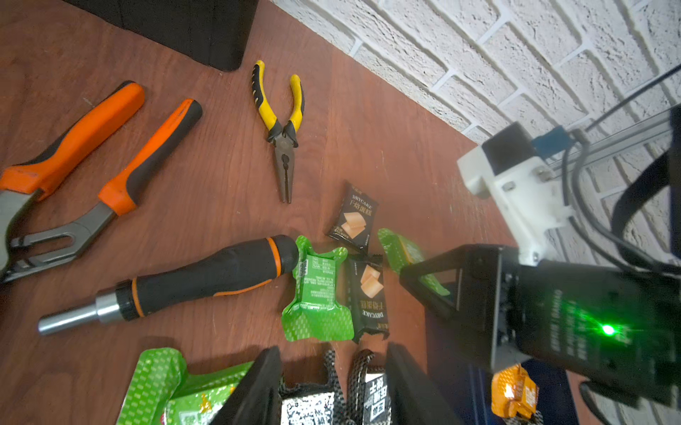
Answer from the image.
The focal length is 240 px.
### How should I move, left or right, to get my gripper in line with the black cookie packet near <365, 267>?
Confirmed: right.

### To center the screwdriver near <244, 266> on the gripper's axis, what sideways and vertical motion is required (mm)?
It's 67 millimetres left and 21 millimetres down in the gripper's frame.

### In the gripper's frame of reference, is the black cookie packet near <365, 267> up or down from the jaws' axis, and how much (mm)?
The gripper should go 72 millimetres down.

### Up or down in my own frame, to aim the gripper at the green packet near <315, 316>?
It's down in the gripper's frame.

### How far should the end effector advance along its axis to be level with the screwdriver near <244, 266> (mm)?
The screwdriver near <244, 266>: 80 millimetres.

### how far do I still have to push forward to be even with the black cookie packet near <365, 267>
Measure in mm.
Estimated 143 millimetres.

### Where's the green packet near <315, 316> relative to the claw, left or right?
Left, no doubt.

